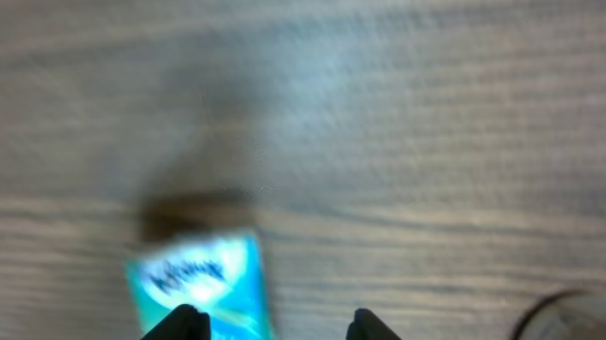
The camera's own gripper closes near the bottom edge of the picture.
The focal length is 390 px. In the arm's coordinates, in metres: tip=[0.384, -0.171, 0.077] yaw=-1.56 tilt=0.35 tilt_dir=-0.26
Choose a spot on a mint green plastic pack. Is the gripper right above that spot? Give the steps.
Mint green plastic pack: pixel (203, 273)
Going straight down, the gripper lands at: (256, 248)
Gap right in the image ≈ -0.021 m
Gap up in the image ≈ -0.008 m
Image right, in the arm's axes = (cos(yaw), sin(yaw)) = (cos(-1.56), sin(-1.56)) = (0.011, -1.000)
Image up, in the arm's axes = (-sin(yaw), cos(yaw)) = (1.000, 0.011)
Move = gap right × image right + gap up × image up = -0.021 × (0.011, -1.000) + (-0.008) × (1.000, 0.011) = (-0.008, 0.021) m
Target = tip + move = (0.384, -0.171) + (-0.008, 0.021) = (0.376, -0.150) m
Distance to move = √((-0.008)² + 0.021²) = 0.022 m
Lined up (within 0.02 m)? 0.022 ≥ 0.02, so no
